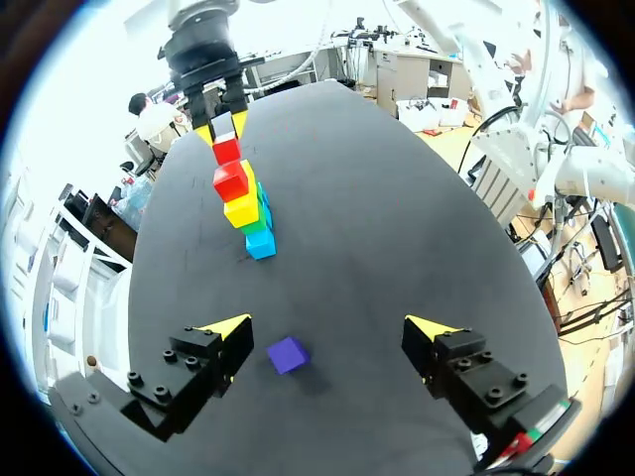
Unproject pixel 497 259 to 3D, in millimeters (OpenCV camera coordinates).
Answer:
(244, 24, 225)

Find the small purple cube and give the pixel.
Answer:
(288, 354)

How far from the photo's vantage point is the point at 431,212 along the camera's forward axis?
0.911ft

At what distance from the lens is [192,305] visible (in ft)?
0.811

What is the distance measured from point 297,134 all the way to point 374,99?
2280 mm

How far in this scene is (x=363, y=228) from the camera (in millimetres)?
278

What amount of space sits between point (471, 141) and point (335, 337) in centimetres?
64.4

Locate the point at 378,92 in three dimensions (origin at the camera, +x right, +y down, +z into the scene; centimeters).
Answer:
(55.6, -162.1, 178.0)

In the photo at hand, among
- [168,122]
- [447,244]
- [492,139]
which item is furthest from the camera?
[168,122]

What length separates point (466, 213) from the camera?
0.269 m

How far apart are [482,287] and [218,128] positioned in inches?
30.64

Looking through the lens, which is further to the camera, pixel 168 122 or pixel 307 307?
pixel 168 122

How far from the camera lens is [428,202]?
0.287m

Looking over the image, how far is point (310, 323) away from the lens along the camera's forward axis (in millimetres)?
222

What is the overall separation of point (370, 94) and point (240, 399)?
289.2 centimetres

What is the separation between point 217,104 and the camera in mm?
1692

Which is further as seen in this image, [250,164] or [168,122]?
[168,122]

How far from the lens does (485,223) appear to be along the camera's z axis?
0.839 ft
